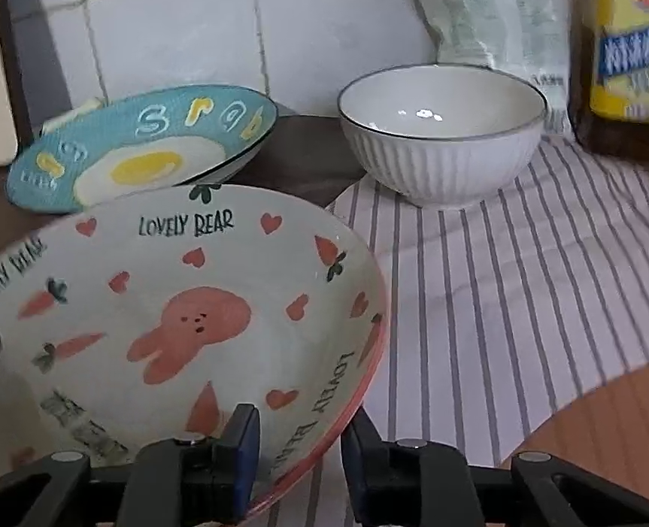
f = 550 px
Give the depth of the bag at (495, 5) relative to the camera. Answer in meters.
0.359 m
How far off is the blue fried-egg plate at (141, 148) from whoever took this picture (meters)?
0.422 m
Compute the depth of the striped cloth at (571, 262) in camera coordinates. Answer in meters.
0.275 m
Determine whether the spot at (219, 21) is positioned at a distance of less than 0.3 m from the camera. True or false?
false
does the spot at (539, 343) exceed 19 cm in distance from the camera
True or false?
true
